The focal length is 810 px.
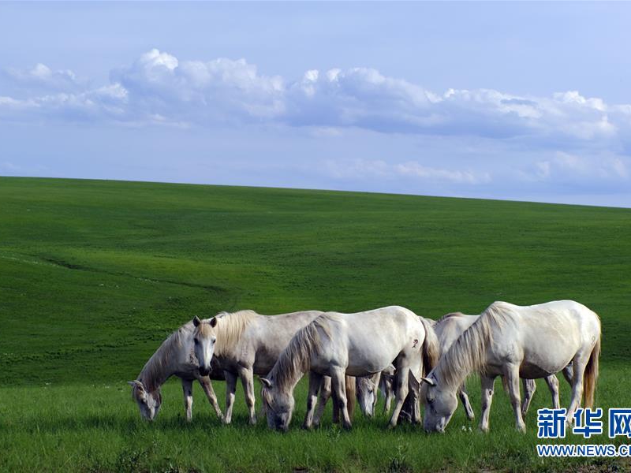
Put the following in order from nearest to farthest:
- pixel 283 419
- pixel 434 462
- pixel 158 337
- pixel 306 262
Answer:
1. pixel 434 462
2. pixel 283 419
3. pixel 158 337
4. pixel 306 262

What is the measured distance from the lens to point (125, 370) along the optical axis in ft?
102

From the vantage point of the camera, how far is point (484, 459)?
37.3 feet

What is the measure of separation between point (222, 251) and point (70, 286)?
16797mm

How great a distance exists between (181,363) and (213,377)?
35.8 inches

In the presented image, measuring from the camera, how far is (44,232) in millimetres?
67180

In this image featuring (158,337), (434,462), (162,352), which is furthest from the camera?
(158,337)

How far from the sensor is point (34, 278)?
45.2 meters

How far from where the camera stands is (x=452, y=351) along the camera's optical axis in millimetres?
13449

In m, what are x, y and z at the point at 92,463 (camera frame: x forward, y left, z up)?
(11.66, 3.20, -3.26)

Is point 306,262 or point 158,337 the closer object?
point 158,337

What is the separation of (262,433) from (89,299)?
3101 cm

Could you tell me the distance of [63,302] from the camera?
41.5 m

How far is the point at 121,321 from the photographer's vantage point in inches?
1514

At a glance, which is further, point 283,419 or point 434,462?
point 283,419

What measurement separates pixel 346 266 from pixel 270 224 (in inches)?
930

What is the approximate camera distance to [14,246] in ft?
193

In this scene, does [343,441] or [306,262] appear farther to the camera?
[306,262]

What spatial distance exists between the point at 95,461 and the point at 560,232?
197 feet

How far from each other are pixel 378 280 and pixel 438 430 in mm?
36356

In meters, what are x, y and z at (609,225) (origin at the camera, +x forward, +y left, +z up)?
(70.93, -25.51, 0.92)

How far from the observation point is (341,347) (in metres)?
14.0

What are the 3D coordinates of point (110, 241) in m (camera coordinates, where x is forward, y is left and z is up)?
(64.63, 16.38, -0.41)
